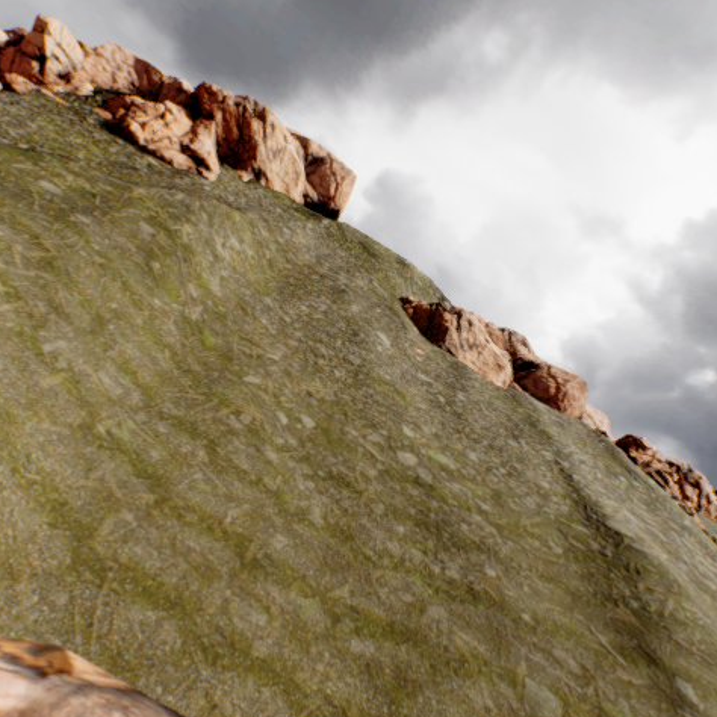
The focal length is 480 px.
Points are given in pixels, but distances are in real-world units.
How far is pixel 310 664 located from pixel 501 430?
89.0 ft

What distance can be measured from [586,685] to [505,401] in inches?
1252

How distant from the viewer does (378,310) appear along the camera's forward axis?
4991cm

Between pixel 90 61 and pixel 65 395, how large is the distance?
6882 cm

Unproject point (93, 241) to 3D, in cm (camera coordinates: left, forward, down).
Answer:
(1205, 2353, -541)

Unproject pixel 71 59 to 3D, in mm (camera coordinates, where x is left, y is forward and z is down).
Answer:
(35060, 63197, -37019)

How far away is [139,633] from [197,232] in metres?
26.0

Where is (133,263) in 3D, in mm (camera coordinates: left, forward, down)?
(10763, 24699, -4613)

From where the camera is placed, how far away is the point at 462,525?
21598 millimetres

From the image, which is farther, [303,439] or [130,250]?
[130,250]

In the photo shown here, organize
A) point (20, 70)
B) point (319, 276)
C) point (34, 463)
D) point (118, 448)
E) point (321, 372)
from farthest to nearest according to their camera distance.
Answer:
1. point (20, 70)
2. point (319, 276)
3. point (321, 372)
4. point (118, 448)
5. point (34, 463)

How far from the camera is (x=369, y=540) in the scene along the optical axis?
1822 cm

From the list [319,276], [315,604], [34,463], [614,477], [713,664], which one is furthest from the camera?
[319,276]

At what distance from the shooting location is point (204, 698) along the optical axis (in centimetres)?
1030

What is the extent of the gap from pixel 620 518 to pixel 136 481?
26622mm

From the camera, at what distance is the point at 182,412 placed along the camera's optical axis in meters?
19.3

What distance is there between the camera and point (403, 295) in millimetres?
67285

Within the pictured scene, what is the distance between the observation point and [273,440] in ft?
70.1

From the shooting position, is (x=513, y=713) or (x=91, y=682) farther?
(x=513, y=713)

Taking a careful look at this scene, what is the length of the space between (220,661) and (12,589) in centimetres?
439

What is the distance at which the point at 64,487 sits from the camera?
42.7 ft

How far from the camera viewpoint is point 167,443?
677 inches

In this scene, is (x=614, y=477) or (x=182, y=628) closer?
(x=182, y=628)
